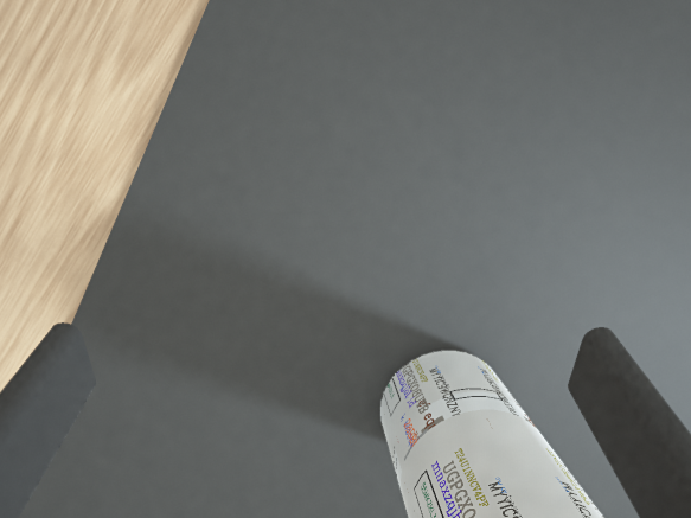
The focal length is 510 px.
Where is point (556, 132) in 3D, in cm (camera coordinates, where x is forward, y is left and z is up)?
(23.8, -9.7, 5.9)

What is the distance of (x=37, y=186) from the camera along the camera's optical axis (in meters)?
0.225

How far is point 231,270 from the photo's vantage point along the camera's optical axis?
0.242 metres

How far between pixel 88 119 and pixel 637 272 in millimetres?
273

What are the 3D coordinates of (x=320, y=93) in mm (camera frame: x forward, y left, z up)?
(223, 11, 72)

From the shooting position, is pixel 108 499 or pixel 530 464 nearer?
pixel 530 464

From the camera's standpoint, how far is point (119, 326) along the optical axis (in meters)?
0.244

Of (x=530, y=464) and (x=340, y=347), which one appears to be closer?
(x=530, y=464)

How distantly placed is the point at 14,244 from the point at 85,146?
0.191 feet

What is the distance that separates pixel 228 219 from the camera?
0.771 feet

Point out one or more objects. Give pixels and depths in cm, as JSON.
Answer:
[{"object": "can", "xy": [481, 466], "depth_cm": 18.0}]

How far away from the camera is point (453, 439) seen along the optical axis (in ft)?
0.648

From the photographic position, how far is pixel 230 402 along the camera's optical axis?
26.2 centimetres

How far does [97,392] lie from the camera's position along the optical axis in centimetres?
25.3

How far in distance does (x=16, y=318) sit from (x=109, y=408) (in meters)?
0.063

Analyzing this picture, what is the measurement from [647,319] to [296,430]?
19.5 cm

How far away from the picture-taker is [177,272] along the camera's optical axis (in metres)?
0.240

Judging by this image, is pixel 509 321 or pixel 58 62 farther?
pixel 509 321
